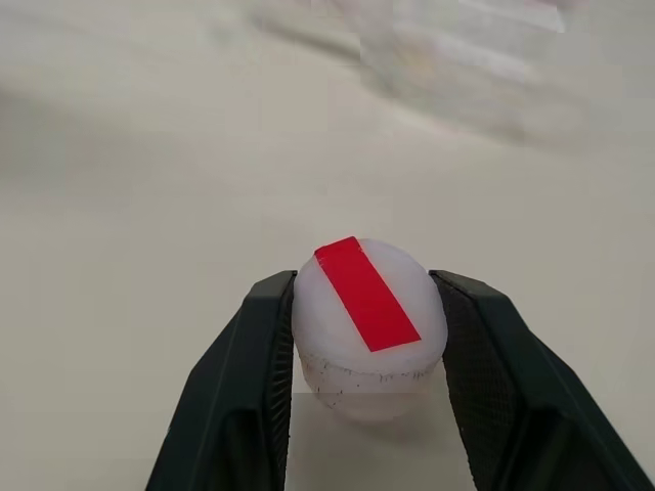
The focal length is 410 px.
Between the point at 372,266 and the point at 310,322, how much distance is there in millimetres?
17

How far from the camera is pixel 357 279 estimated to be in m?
0.084

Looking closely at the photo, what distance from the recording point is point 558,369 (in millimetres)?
63

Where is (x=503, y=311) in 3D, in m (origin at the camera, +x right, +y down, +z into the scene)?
(0.032, 0.012, 0.071)

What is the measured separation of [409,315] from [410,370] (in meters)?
0.011

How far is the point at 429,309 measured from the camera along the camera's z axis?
83mm

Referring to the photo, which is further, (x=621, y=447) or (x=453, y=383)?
(x=453, y=383)

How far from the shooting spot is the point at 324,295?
3.25 inches

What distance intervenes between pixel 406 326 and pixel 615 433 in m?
0.035

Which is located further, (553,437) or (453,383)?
(453,383)

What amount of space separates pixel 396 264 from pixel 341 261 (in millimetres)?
12

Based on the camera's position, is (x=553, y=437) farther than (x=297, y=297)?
No

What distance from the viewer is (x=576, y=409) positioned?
58 millimetres

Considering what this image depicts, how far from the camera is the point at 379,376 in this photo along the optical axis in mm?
76

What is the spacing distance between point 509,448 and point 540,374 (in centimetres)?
1.3

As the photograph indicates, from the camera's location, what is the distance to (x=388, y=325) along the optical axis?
7.8cm

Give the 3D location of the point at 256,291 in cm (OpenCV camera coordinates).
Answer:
(-1.3, 0.9, 8.0)

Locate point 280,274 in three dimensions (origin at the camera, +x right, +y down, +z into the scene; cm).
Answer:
(-0.9, 0.7, 9.1)

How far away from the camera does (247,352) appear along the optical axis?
6.5cm

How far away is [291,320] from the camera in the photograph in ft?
0.273
